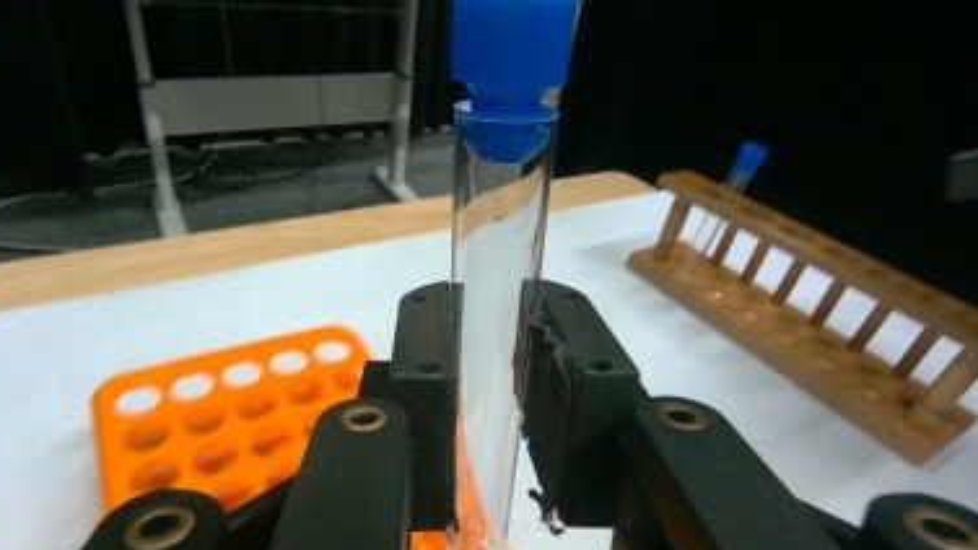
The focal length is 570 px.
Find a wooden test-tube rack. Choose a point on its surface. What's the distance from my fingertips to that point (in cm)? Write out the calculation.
Where the fingertips would meet: pixel (484, 349), depth ≈ 11.4 cm
Wooden test-tube rack: pixel (911, 413), depth ≈ 34.0 cm
Forward = object depth - fingertip depth = 34.0 - 11.4 = 22.6 cm
Right of the fingertips ≈ 28.0 cm
Down from the fingertips ≈ 5.4 cm
Distance = sqrt(forward^2 + right^2 + down^2) = sqrt(22.6^2 + 28.0^2 + 5.4^2) = 36.4 cm
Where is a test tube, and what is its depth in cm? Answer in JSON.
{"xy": [501, 141], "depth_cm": 6.5}
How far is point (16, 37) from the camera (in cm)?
127.5
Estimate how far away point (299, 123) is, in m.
1.772
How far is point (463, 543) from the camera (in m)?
0.101
